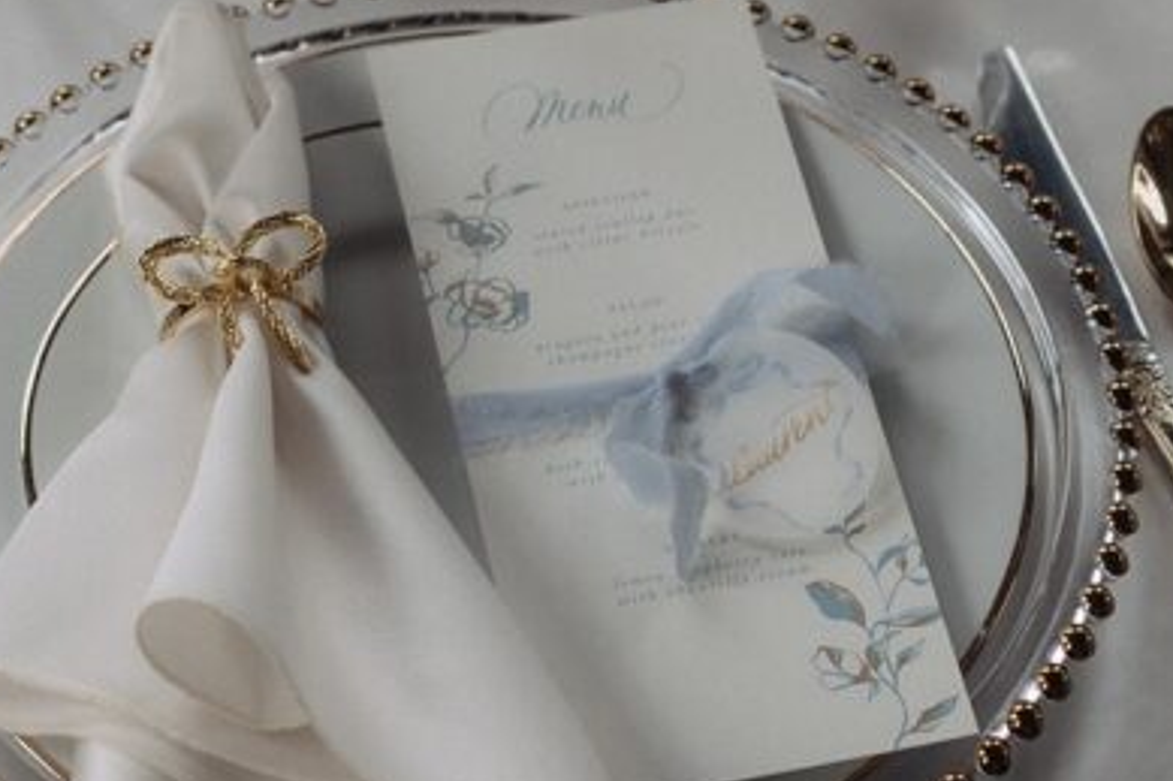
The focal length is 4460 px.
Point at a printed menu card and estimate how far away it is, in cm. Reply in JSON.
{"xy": [664, 393], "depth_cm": 107.2}
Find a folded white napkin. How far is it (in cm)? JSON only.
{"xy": [318, 755], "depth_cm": 99.1}
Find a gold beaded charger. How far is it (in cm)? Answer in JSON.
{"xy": [882, 194], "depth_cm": 112.3}
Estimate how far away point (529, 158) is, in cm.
112.5
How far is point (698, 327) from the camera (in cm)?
109.1
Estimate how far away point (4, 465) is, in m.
1.074
